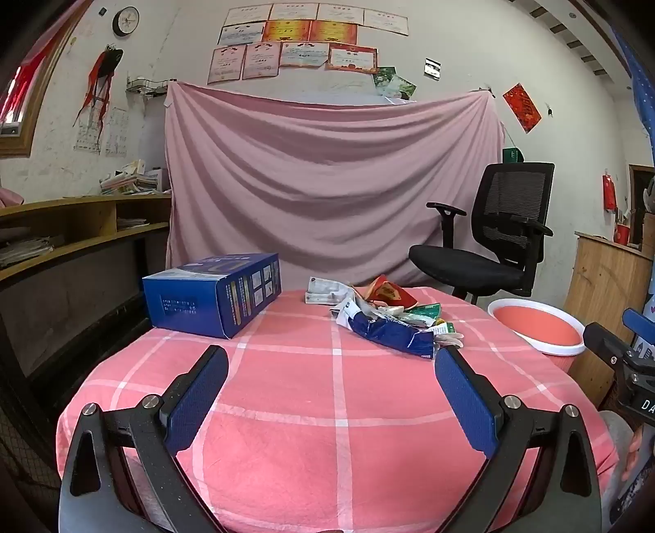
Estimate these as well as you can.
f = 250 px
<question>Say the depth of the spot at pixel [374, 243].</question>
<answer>Around 47.8 in.</answer>
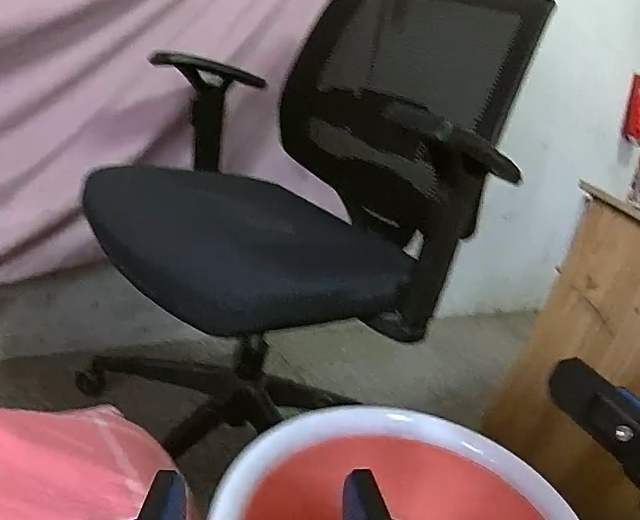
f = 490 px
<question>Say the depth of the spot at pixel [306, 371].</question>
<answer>Around 49.6 in.</answer>
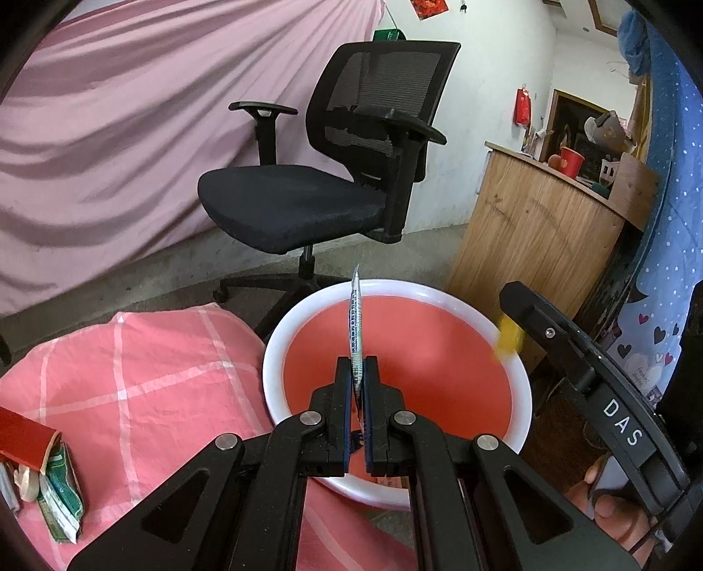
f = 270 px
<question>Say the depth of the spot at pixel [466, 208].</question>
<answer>Around 82.3 in.</answer>
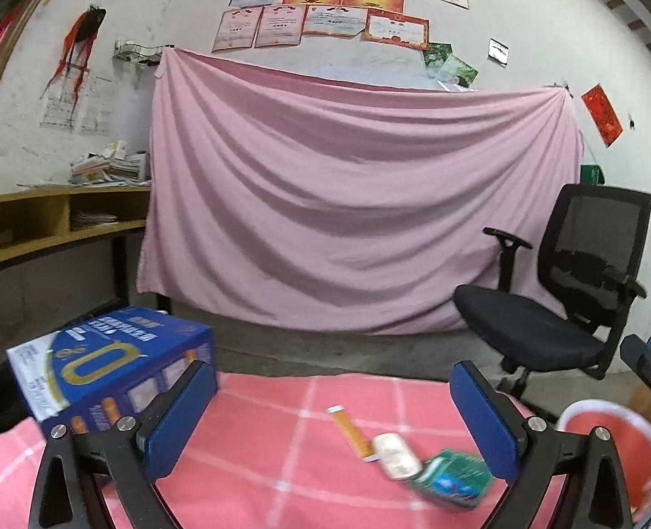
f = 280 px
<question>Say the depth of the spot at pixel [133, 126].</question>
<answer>Around 38.6 in.</answer>
